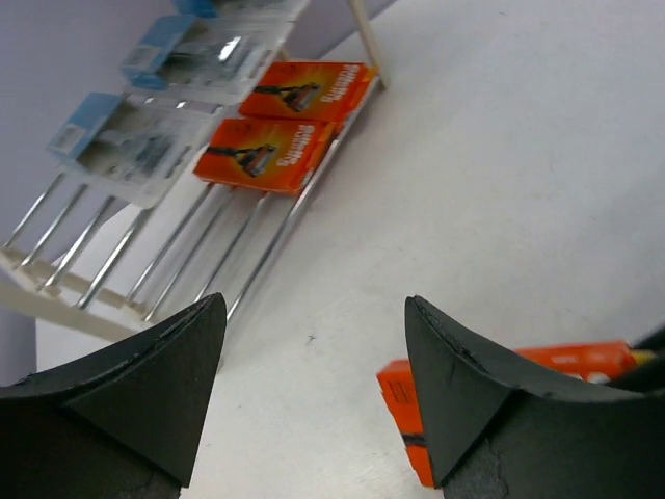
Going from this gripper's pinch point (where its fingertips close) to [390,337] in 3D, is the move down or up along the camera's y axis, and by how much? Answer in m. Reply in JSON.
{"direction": "down", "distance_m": 0.066}

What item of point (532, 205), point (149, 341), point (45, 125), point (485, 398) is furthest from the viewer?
point (45, 125)

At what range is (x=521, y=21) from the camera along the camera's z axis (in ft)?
1.721

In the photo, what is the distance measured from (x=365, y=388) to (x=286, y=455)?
0.336 ft

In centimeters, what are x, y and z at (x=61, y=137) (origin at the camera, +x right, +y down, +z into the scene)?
(-27.8, -12.1, 41.9)

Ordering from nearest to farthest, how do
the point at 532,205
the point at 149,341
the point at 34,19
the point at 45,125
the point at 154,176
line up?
the point at 149,341
the point at 154,176
the point at 532,205
the point at 34,19
the point at 45,125

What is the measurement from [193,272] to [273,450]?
26.4 cm

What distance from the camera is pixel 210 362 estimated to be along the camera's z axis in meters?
0.130

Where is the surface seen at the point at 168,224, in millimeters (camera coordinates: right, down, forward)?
(-247, -46, 625)

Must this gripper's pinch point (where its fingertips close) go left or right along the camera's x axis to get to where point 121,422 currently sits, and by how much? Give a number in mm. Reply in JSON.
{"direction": "left", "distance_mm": 33}

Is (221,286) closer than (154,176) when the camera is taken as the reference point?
No

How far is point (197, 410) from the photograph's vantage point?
11.8cm

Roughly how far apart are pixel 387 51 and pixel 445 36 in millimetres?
84

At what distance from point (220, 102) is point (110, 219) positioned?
44.1 cm

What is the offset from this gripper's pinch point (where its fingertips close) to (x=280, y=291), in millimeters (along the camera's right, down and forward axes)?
(-55, 28, 340)

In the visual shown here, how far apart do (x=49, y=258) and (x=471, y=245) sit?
2.284ft

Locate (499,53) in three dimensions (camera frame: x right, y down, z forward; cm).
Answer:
(21.5, -25.5, 51.5)

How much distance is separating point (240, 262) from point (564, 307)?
372mm

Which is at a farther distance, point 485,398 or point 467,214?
point 467,214

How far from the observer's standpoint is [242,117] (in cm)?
58.3

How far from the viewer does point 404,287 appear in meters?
0.427

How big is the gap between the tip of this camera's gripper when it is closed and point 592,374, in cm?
16.1

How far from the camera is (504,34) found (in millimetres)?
526

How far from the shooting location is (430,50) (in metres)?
0.567

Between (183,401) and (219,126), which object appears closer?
(183,401)

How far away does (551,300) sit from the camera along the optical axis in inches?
14.31

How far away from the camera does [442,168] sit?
18.63 inches
